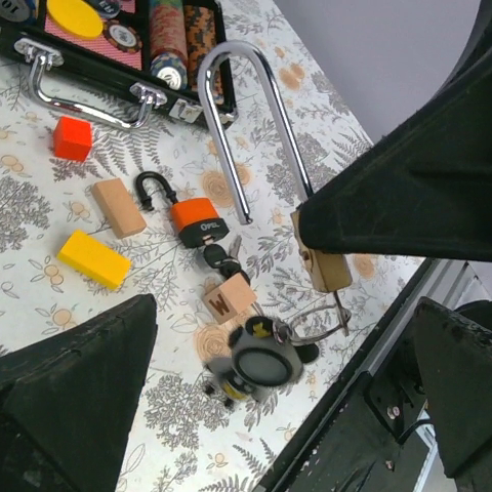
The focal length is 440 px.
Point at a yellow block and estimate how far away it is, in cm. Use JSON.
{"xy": [84, 253], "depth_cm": 33.4}
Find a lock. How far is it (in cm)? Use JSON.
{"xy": [202, 228], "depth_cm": 40.5}
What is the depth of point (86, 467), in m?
0.101
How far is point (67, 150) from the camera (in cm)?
36.2
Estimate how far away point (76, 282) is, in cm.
33.3
